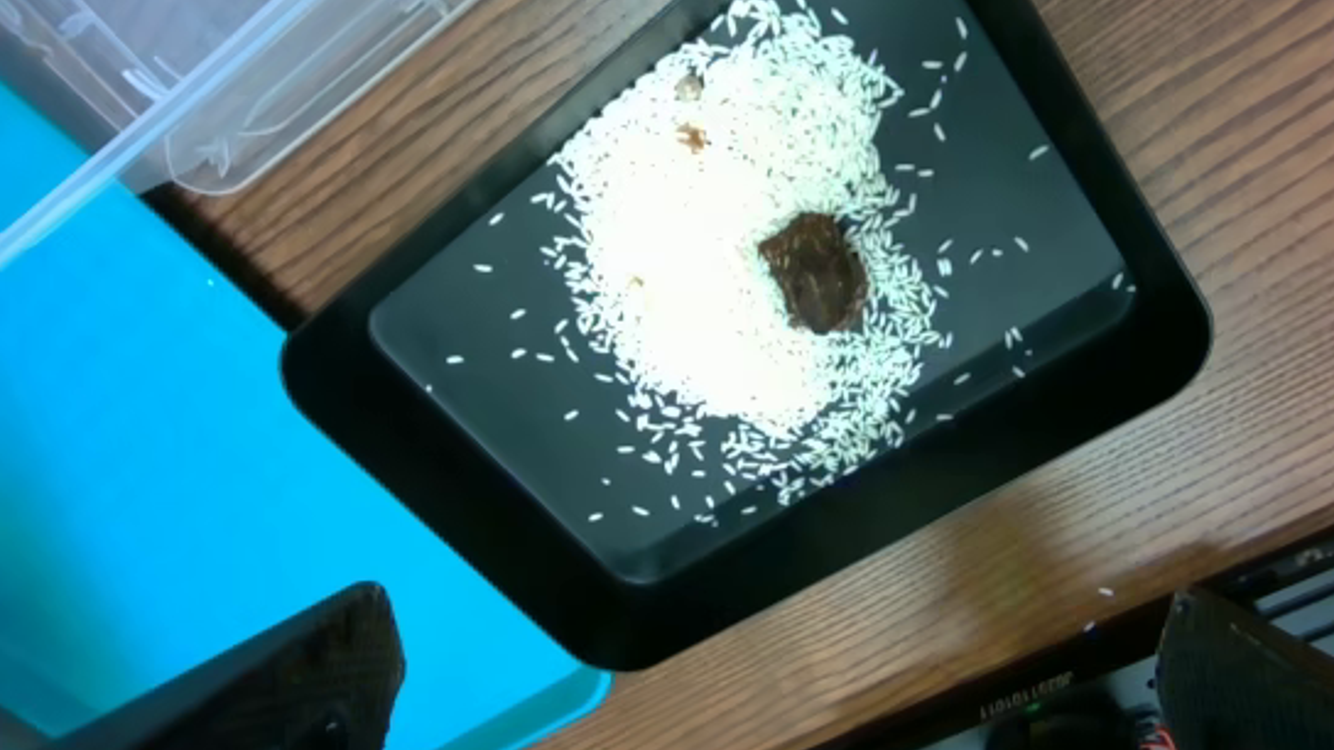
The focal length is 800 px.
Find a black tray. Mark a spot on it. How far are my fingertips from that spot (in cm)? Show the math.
Where the fingertips would meet: pixel (773, 629), depth ≈ 9.5 cm
Black tray: pixel (631, 584), depth ≈ 35.6 cm
Forward = object depth − fingertip depth = 35.6 − 9.5 = 26.1 cm
Right of the fingertips ≈ -6.4 cm
Down from the fingertips ≈ 7.6 cm
Distance = √(forward² + right² + down²) = √(26.1² + (-6.4)² + 7.6²) = 27.9 cm
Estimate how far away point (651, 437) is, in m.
0.32
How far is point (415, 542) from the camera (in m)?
0.36
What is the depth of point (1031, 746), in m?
0.32
